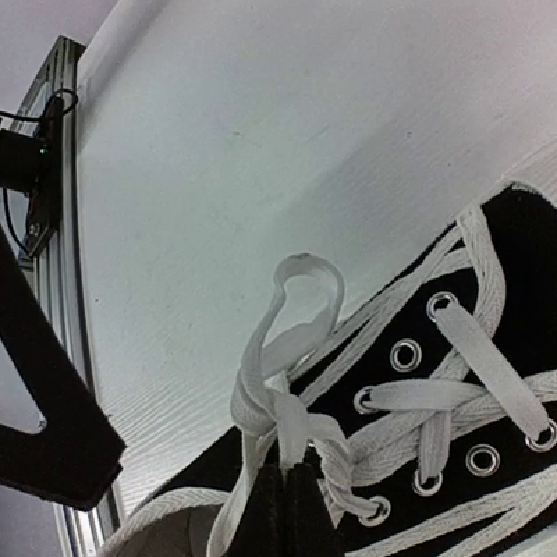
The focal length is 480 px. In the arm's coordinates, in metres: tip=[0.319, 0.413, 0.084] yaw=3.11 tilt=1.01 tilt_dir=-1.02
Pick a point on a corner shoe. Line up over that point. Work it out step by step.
Corner shoe: at (543, 357)
Where the gripper would land: (336, 470)
Offset right in the picture ≈ 0.044 m
Offset up in the picture ≈ 0.024 m
Picture right, in the arm's axes = (cos(yaw), sin(yaw)) = (cos(3.11), sin(3.11)) = (-1.000, 0.032)
Picture up, in the arm's axes = (-sin(yaw), cos(yaw)) = (-0.032, -1.000)
Move = offset right * picture right + offset up * picture up = 0.044 * (-1.000, 0.032) + 0.024 * (-0.032, -1.000) = (-0.045, -0.023) m
New position = tip + move = (0.319, 0.413) + (-0.045, -0.023) = (0.274, 0.390) m
Distance to move = sqrt((-0.045)^2 + (-0.023)^2) = 0.051 m
Already lined up (within 0.02 m)? 0.051 >= 0.02, so no
